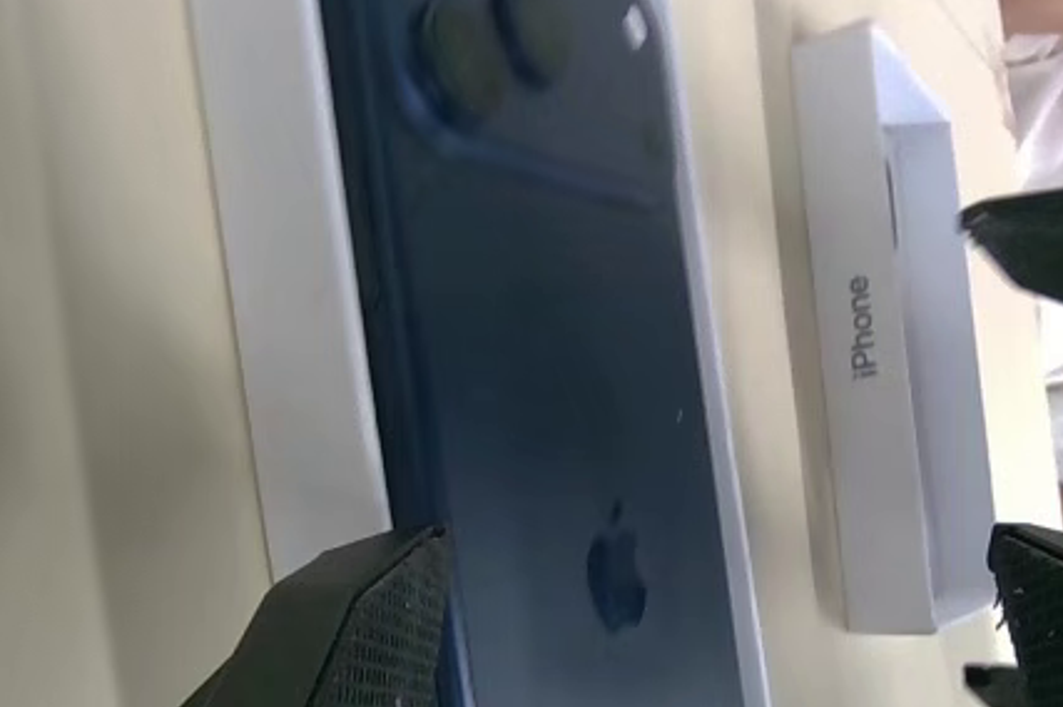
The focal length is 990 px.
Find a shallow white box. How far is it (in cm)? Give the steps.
Pixel: (899, 374)
Edges: (866, 25), (926, 630)
Size in pixels = sqrt((926 - 866)^2 + (630 - 25)^2) = 608 px
Real size ≈ 17.9 cm
Depth = focal length * real size / size in pixels = 990 * 17.9 / 608 = 29.1 cm
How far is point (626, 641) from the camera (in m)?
0.148
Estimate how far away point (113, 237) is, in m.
0.105
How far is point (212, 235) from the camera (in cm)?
11.6
